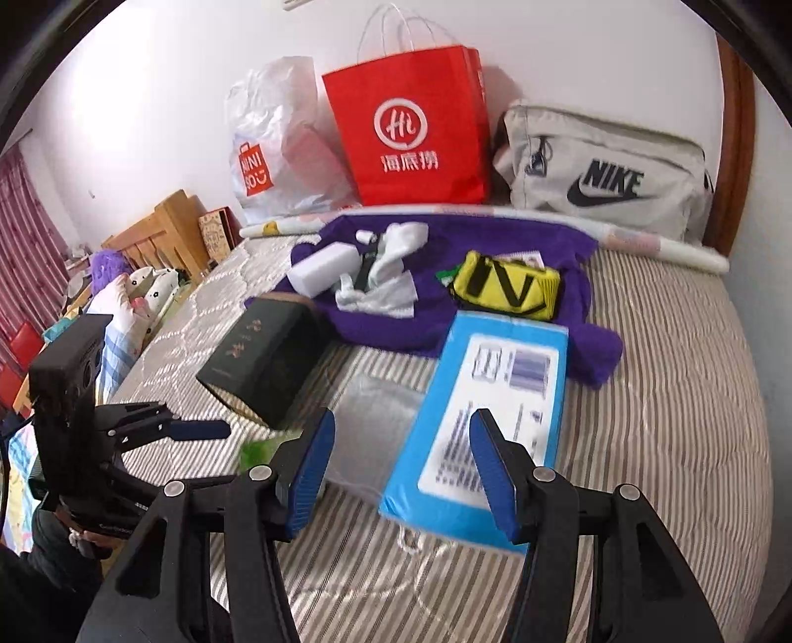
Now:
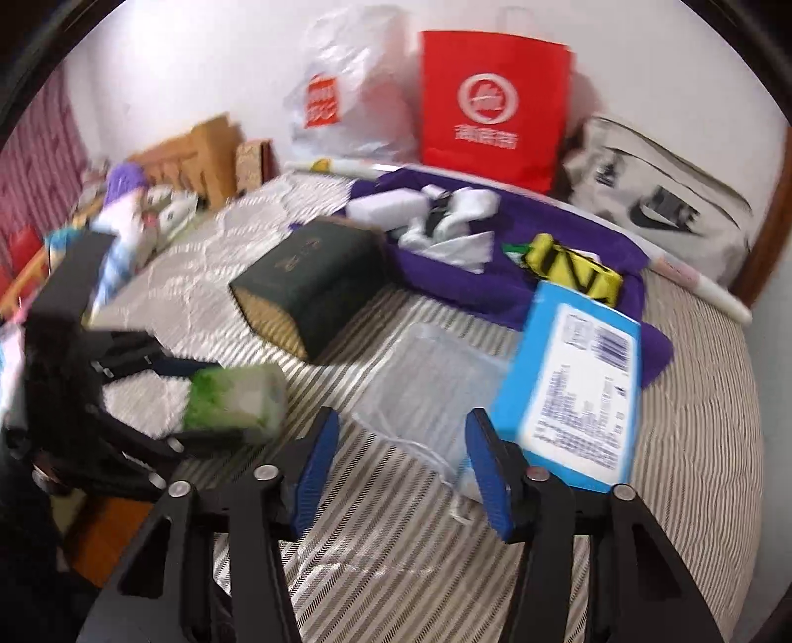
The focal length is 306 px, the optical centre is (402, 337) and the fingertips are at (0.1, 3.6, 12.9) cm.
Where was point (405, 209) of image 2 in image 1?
[336, 266]
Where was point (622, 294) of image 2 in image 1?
[562, 293]
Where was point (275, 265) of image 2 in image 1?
[226, 353]
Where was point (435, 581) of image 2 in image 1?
[394, 602]
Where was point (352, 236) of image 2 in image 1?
[285, 311]
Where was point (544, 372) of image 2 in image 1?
[450, 414]
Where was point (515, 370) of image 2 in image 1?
[422, 418]
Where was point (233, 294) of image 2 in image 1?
[202, 383]
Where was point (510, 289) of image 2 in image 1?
[435, 326]
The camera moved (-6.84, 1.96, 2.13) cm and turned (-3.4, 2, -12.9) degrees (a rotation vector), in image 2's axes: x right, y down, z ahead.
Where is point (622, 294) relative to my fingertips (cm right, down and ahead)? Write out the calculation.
Match in image 1: (562, 293)
Lens distortion: too large to triangulate
Estimated depth ~ 25.1 cm
Right of the camera ~ 22.5 cm
Down from the camera ~ -4.4 cm
From the fingertips = (right, down, depth) - fingertips = (22.5, -4.4, 25.1) - (0.1, 3.6, 12.9) = (22.4, -8.0, 12.2) cm
If I closed now, would that point be between the fingertips? no
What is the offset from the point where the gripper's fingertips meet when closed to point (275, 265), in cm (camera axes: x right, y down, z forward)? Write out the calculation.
Match in image 1: (226, 353)
Lens distortion: too large to triangulate
Estimated depth ~ 21.8 cm
Right of the camera ~ -9.9 cm
Down from the camera ~ -5.5 cm
From the fingertips = (right, down, depth) - fingertips = (-9.9, -5.5, 21.8) - (0.1, 3.6, 12.9) = (-10.0, -9.1, 8.9) cm
If I closed now, would that point be between the fingertips? no
